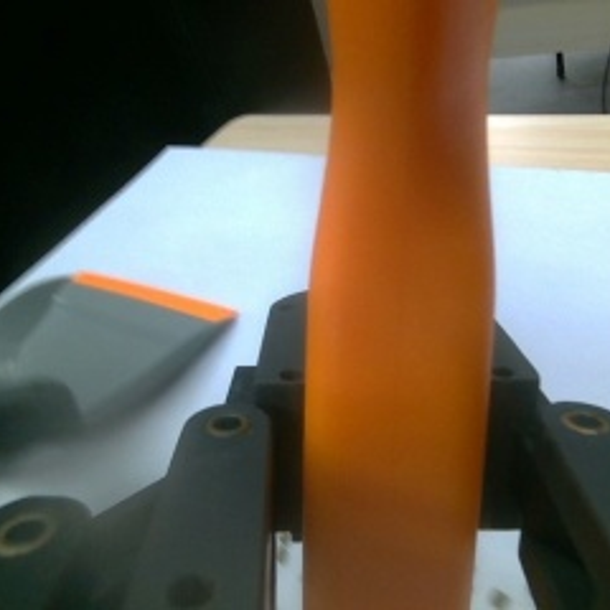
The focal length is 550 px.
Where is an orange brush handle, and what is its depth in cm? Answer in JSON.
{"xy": [402, 291], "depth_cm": 6.7}
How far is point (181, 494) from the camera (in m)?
0.06
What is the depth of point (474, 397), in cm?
7.2
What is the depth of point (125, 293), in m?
0.41
